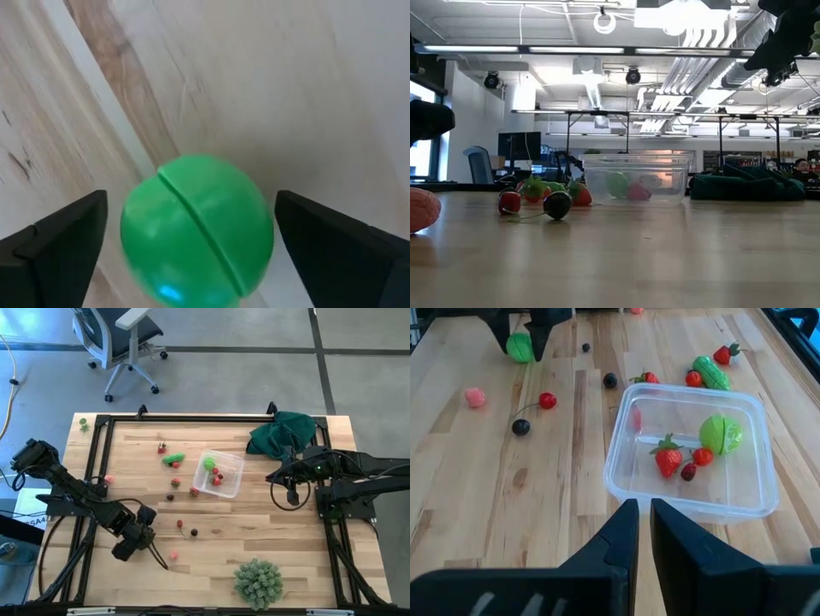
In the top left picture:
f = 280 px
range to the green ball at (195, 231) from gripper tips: 3 centimetres
